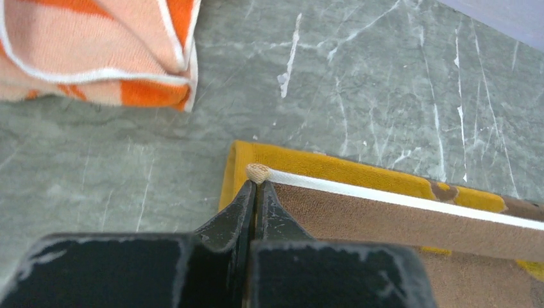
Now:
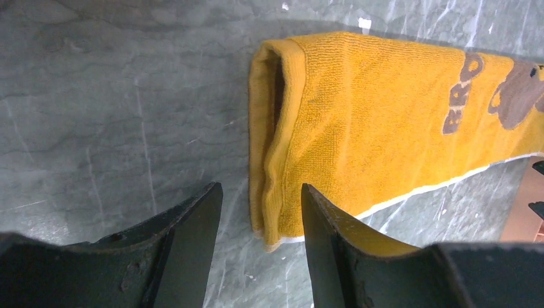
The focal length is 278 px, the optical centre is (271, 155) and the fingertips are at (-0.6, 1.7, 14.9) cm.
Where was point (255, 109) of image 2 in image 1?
[223, 194]
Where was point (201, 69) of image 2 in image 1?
[193, 162]
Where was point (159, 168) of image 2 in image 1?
[147, 216]
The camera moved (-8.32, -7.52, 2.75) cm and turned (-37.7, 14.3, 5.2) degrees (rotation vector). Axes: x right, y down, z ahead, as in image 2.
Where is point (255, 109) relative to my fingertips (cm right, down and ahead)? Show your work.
Match in image 1: (223, 194)
Lens distortion: small
Without the rotation = (223, 194) rotated by (37.7, -14.3, -5.2) degrees = (126, 0)
Parallax in x = 126 - 255 = -129 px
Pixels from centre = 126 - 271 = -145 px
Depth = (focal length × move right - pixels from centre × move ahead) / parallax = (278 × (-8.32) - (-145) × 2.75) / (-129) = (-2312.96 - (-398.75)) / (-129) = -1914.21 / (-129) = 14.8 cm
Right of the camera = (x - centre x) × depth / focal length = (255 - 271) × 14.8 / 278 = -0.9 cm
Down from the camera = (y - centre y) × depth / focal length = (109 - 155) × 14.8 / 278 = -2.4 cm
From the fingertips = (right, down, depth) - fingertips = (-0.9, -2.4, 14.8) - (-0.6, 1.7, 14.9) = (-0.3, -4.1, -0.1) cm
If I closed now, would that point be between the fingertips? no
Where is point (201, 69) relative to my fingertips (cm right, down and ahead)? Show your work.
Match in image 1: (193, 162)
Lens distortion: small
Without the rotation = (193, 162) rotated by (37.7, -14.3, -5.2) degrees = (67, -48)
Parallax in x = 67 - 201 = -134 px
Pixels from centre = 67 - 271 = -204 px
Depth = (focal length × move right - pixels from centre × move ahead) / parallax = (278 × (-8.32) - (-204) × 2.75) / (-134) = (-2312.96 - (-561)) / (-134) = -1751.96 / (-134) = 13.1 cm
Right of the camera = (x - centre x) × depth / focal length = (201 - 271) × 13.1 / 278 = -3.3 cm
Down from the camera = (y - centre y) × depth / focal length = (69 - 155) × 13.1 / 278 = -4.1 cm
From the fingertips = (right, down, depth) - fingertips = (-3.3, -4.1, 13.1) - (-0.6, 1.7, 14.9) = (-2.7, -5.8, -1.8) cm
If I closed now, would that point be between the fingertips? no
